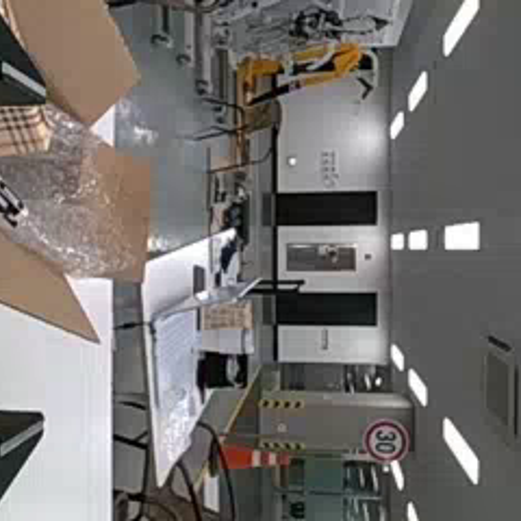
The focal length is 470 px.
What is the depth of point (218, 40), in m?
4.82
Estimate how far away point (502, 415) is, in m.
3.99
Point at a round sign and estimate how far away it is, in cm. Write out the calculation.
Position in the image: (385, 435)
Edges: (365, 440), (409, 440)
Size in the image = 409 - 365 = 44 px
Actual size ≈ 44.3 cm
Distance from the camera = focal length · actual size / size in the image = 470 · 44.3 / 44 = 473.2 cm
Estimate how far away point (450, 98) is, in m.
5.79
